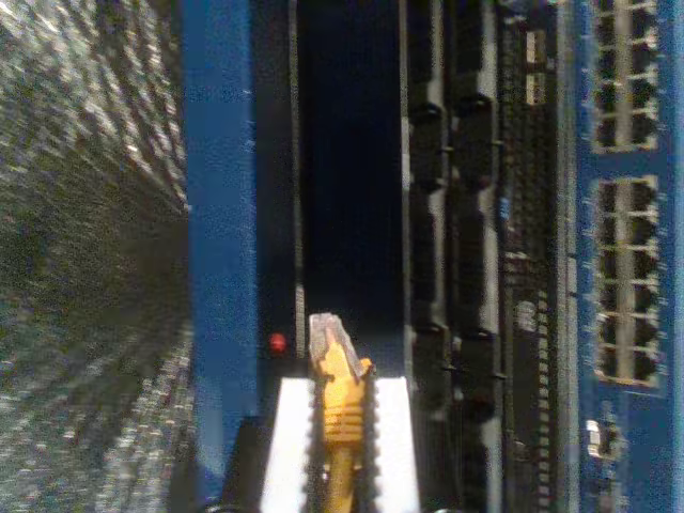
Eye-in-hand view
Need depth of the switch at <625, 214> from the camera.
around 27.9 cm
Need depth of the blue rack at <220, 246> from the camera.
around 42.8 cm
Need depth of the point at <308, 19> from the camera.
around 41.1 cm
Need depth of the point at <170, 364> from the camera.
around 35.4 cm
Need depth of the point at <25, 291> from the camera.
around 30.0 cm
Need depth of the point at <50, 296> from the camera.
around 30.9 cm
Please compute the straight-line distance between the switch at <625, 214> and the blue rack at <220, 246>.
around 25.2 cm
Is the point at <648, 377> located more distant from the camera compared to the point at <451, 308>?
no
